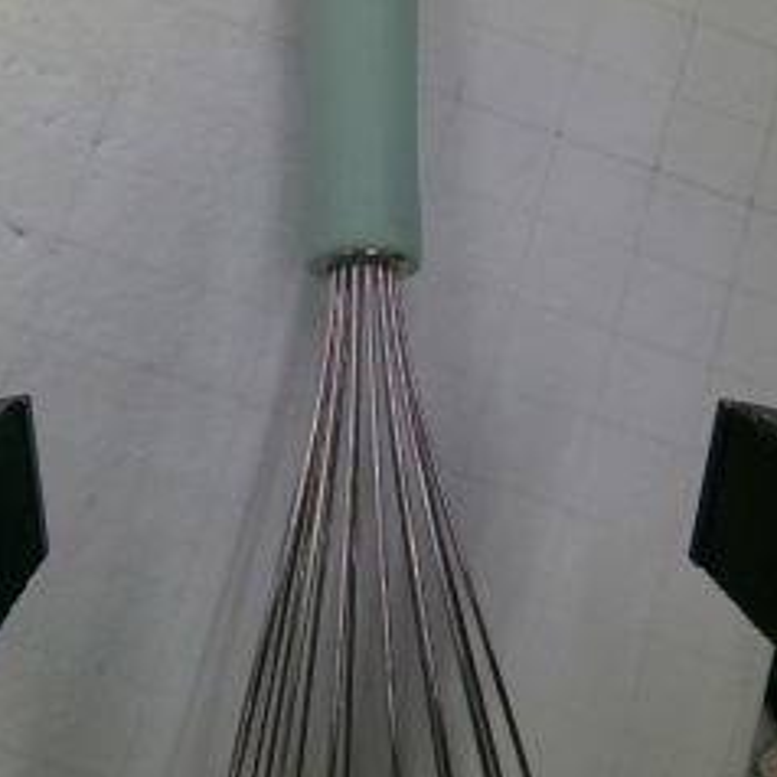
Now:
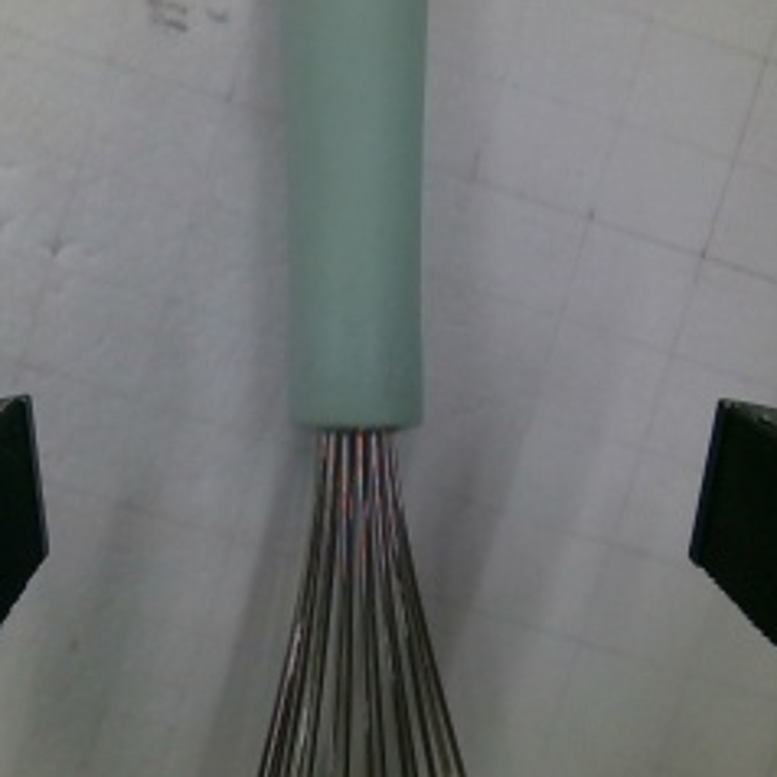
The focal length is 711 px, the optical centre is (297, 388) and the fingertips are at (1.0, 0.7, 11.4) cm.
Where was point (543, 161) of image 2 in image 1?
[516, 88]
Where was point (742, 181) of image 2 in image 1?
[683, 110]
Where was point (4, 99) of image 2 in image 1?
[61, 20]
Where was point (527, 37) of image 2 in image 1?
out of view
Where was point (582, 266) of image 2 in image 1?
[553, 173]
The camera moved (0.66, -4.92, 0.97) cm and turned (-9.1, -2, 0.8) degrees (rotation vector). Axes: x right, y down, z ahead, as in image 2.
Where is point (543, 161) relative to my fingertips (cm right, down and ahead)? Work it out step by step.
Match in image 1: (516, 88)
Lens distortion: small
With the camera's turn undone = (516, 88) rotated by (9.1, 2, -0.8) degrees = (559, -64)
Parallax in y = -64 − 161 = -225 px
Pixels from centre = -64 − 388 = -452 px
Depth = (focal length × move down − pixels from centre × move ahead) ÷ parallax = (711 × (-4.92) − (-452) × 0.97) ÷ (-225) = (-3498.12 − (-438.44)) ÷ (-225) = -3059.68 ÷ (-225) = 13.6 cm
Right of the camera = (x − centre x) × depth ÷ focal length = (543 − 297) × 13.6 ÷ 711 = 4.7 cm
Down from the camera = (y − centre y) × depth ÷ focal length = (161 − 388) × 13.6 ÷ 711 = -4.3 cm
Offset = (right, down, depth) − fingertips = (4.7, -4.3, 13.6) − (1.0, 0.7, 11.4) = (3.7, -5.0, 2.2) cm
Would the fingertips close on that exact spot? no
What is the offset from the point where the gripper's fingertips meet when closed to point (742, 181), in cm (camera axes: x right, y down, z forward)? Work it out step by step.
Match in image 1: (683, 110)
Lens distortion: small
With the camera's turn undone = (683, 110) rotated by (9.1, 2, -0.8) degrees = (744, -44)
Parallax in y = -44 − 181 = -225 px
Pixels from centre = -44 − 388 = -432 px
Depth = (focal length × move down − pixels from centre × move ahead) ÷ parallax = (711 × (-4.92) − (-432) × 0.97) ÷ (-225) = (-3498.12 − (-419.04)) ÷ (-225) = -3079.08 ÷ (-225) = 13.7 cm
Right of the camera = (x − centre x) × depth ÷ focal length = (742 − 297) × 13.7 ÷ 711 = 8.6 cm
Down from the camera = (y − centre y) × depth ÷ focal length = (181 − 388) × 13.7 ÷ 711 = -4.0 cm
Offset = (right, down, depth) − fingertips = (8.6, -4.0, 13.7) − (1.0, 0.7, 11.4) = (7.6, -4.7, 2.3) cm
Would the fingertips close on that exact spot? no
